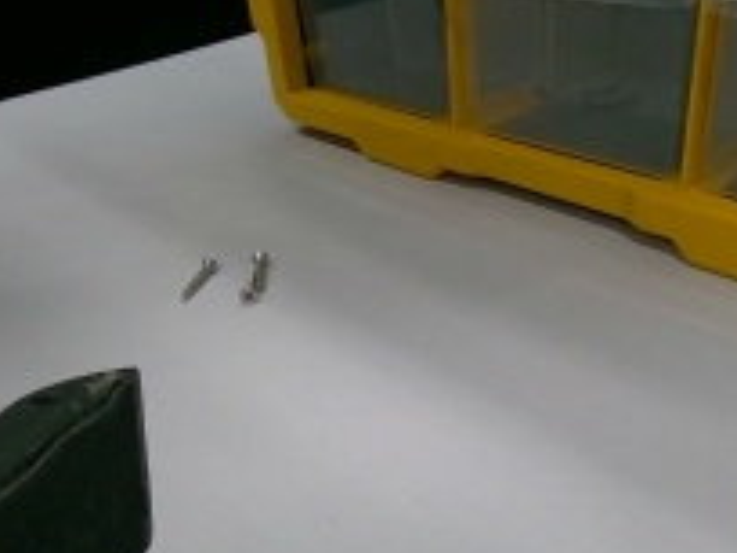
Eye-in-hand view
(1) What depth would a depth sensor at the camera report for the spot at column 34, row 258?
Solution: 0.369 metres.
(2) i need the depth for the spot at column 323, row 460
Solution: 0.226 metres.
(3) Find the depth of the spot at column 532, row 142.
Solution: 0.349 metres.
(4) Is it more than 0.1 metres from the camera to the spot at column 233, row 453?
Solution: Yes.
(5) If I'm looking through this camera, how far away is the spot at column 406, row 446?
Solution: 0.226 metres.
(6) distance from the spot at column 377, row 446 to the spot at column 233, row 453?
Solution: 0.043 metres.
